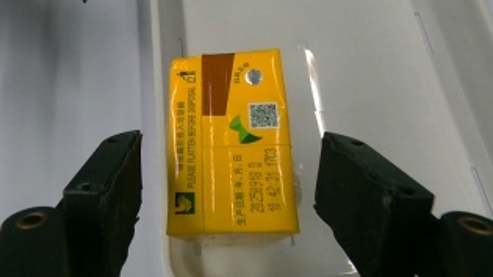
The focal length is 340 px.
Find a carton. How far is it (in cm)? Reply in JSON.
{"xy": [230, 146], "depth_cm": 11.1}
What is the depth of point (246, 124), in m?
0.114
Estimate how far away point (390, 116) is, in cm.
22.4
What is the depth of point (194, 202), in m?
0.106
